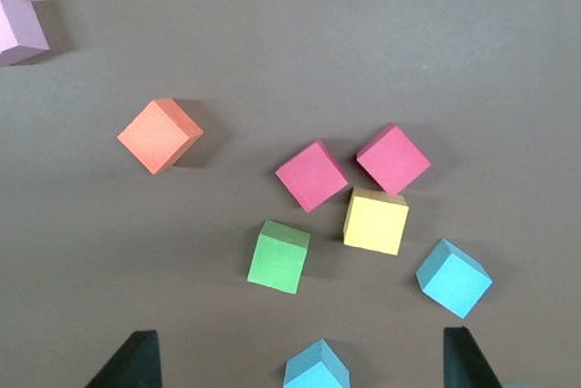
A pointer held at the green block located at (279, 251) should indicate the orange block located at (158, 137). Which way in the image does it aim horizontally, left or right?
Left
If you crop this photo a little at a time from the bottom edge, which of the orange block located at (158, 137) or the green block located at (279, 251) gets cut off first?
The green block
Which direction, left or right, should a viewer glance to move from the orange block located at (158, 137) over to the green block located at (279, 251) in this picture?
Right
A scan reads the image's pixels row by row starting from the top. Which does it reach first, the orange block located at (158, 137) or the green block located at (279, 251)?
The orange block
